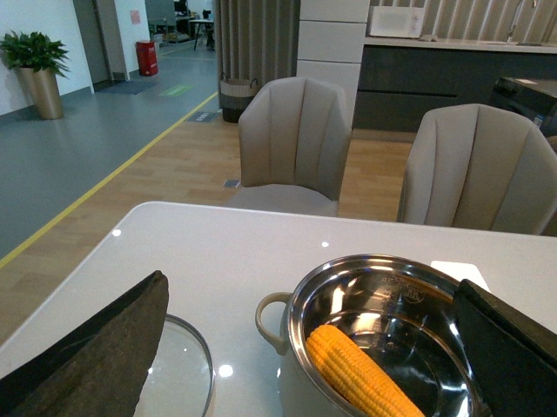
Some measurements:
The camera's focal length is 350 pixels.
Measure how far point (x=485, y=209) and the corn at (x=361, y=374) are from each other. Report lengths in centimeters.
101.9 cm.
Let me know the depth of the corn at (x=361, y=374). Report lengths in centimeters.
33.9 cm.
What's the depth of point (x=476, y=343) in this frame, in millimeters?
89 mm.
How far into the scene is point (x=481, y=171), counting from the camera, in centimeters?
110.3 cm.
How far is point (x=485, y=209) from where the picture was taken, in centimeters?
114.2 cm.
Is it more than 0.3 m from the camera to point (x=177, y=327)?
Yes.
